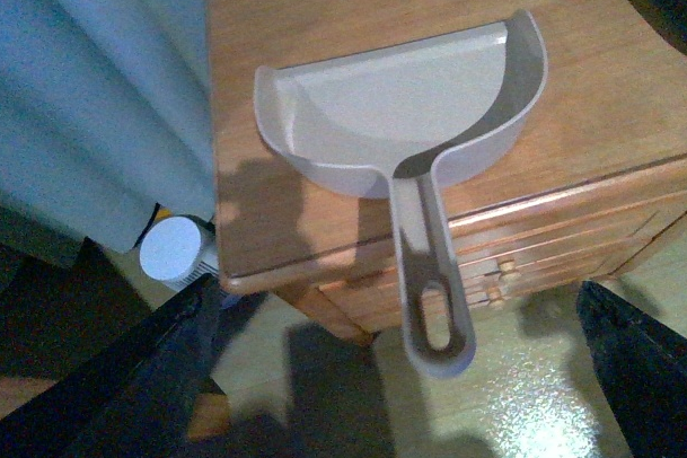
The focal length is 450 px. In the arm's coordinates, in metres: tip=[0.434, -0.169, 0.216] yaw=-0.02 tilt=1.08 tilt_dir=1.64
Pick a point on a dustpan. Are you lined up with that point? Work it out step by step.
Dustpan: pixel (393, 108)
Going straight down, the gripper lands at: (429, 448)
Error right in the picture ≈ -0.009 m
Error up in the picture ≈ 0.229 m
Picture right, in the arm's axes = (cos(yaw), sin(yaw)) = (cos(-0.02), sin(-0.02)) = (1.000, -0.020)
Picture up, in the arm's axes = (-sin(yaw), cos(yaw)) = (0.020, 1.000)
Move = error right × picture right + error up × picture up = -0.009 × (1.000, -0.020) + 0.229 × (0.020, 1.000) = (-0.004, 0.229) m
Goal = tip + move = (0.434, -0.169) + (-0.004, 0.229) = (0.430, 0.060) m
Distance to move = √((-0.004)² + 0.229²) = 0.229 m
Lined up (within 0.02 m)? 0.229 ≥ 0.02, so no
